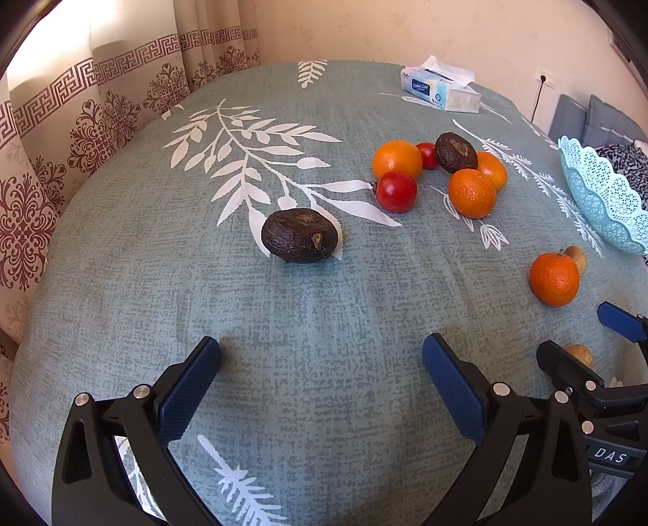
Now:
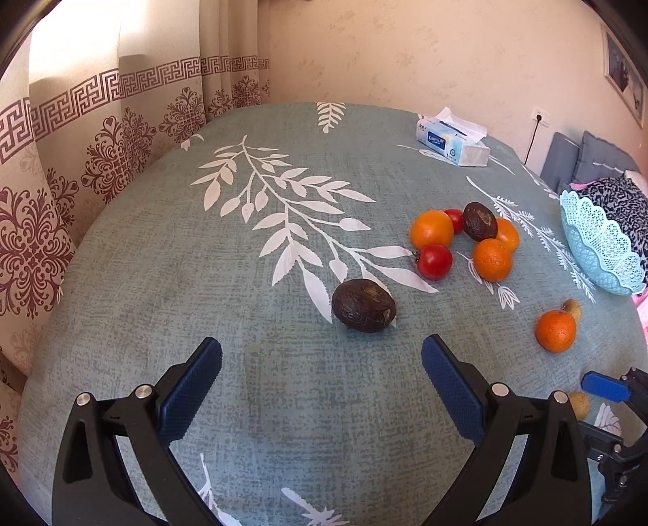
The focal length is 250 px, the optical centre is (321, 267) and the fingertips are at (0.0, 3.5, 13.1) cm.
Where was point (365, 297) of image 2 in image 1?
[291, 222]
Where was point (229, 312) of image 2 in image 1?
[174, 253]
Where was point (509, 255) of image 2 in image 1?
[492, 188]
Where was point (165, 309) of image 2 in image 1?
[122, 258]
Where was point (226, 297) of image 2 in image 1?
[174, 240]
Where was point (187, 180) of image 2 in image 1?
[160, 145]
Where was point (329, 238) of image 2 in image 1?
[283, 177]
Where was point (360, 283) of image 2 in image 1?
[295, 211]
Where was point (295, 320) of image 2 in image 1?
[232, 255]
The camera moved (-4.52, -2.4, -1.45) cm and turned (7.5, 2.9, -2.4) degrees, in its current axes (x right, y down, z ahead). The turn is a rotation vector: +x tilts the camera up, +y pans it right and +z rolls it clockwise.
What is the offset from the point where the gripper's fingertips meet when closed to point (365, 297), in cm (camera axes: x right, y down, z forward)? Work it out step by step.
Same point in image 1: (291, 222)
Lens distortion: small
With the camera's turn undone = (291, 222) rotated by (-7.5, -2.9, 2.4) degrees = (280, 254)
Disparity in x = 280 − 365 = -85 px
Pixels from centre = 280 − 321 = -41 px
Depth = (focal length × move right − pixels from centre × move ahead) ÷ disparity = (250 × (-4.52) − (-41) × (-1.45)) ÷ (-85) = (-1130 − 59.45) ÷ (-85) = -1189.45 ÷ (-85) = 14.0 cm
Right of the camera = (x − centre x) × depth ÷ focal length = (365 − 321) × 14.0 ÷ 250 = 2.5 cm
Down from the camera = (y − centre y) × depth ÷ focal length = (297 − 267) × 14.0 ÷ 250 = 1.7 cm
From the fingertips = (right, down, depth) − fingertips = (2.5, 1.7, 14.0) − (0.0, 3.5, 13.1) = (2.5, -1.8, 0.9) cm
Between the fingers? maybe
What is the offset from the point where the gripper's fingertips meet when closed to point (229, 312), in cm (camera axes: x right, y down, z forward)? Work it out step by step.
Same point in image 1: (174, 253)
Lens distortion: too large to triangulate
Depth by eye ≈ 15.6 cm
Right of the camera ≈ -6.1 cm
Down from the camera ≈ 3.0 cm
From the fingertips = (right, down, depth) − fingertips = (-6.1, 3.0, 15.6) − (0.0, 3.5, 13.1) = (-6.1, -0.5, 2.5) cm
Between the fingers? no
